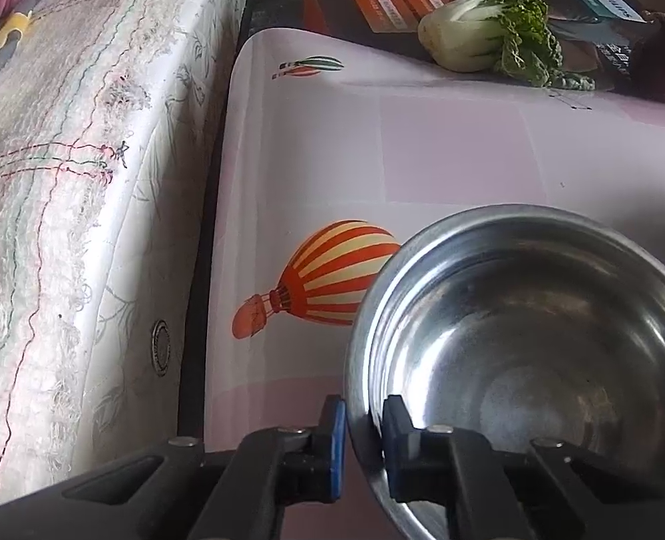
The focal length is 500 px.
between the point at column 527, row 276 and the point at column 231, row 353 which is further from camera The point at column 231, row 353 is the farther one.
The point at column 278, row 444 — depth? I'd estimate 9.2 cm.
How far does the point at column 357, row 515 sit from the point at column 527, row 276? Just about 11.8 cm.
